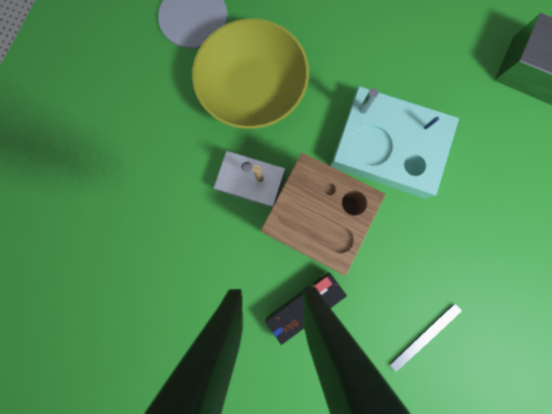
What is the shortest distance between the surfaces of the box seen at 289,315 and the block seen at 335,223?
5 mm.
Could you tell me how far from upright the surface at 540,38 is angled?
90°.
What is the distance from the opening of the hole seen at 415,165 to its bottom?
23 mm.
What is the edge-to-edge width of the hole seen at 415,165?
26 mm.
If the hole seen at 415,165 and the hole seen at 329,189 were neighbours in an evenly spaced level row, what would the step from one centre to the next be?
110 mm.
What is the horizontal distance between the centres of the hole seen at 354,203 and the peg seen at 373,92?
118 mm.
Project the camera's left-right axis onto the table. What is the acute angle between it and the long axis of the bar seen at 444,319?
41°.
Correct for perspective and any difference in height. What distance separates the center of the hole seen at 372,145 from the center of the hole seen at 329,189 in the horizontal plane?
81 mm.
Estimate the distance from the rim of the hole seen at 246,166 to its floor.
9 mm.
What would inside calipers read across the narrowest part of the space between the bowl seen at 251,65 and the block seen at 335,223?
53 mm.
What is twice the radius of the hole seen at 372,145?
48 mm.
